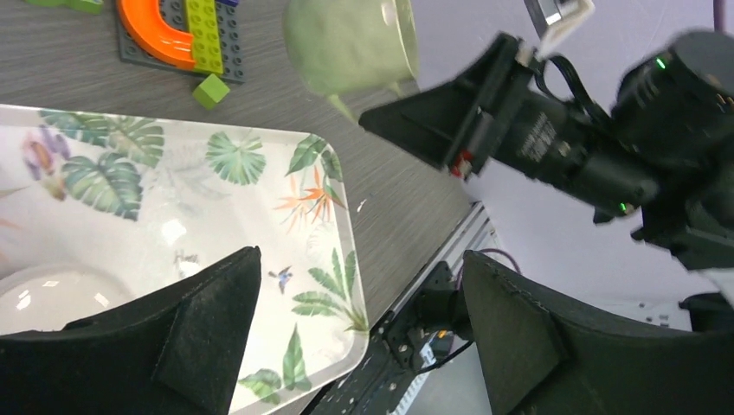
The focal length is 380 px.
Q1. Describe the mug's position with the gripper's fingertips as the reference point: three values x, y, z in metres, camera axes x right, y down, z forward.
A1. (-0.009, -0.136, 0.108)

